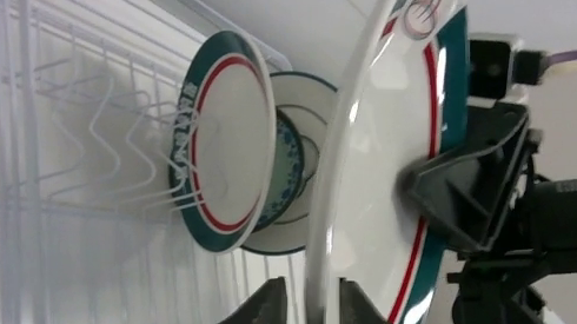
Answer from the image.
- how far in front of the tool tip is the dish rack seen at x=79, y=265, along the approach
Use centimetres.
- Estimated 14.8 centimetres.
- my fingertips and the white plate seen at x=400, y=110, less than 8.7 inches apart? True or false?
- True.
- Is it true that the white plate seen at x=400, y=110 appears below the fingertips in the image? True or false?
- False.
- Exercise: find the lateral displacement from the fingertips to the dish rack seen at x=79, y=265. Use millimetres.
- It comes to 205 millimetres left.
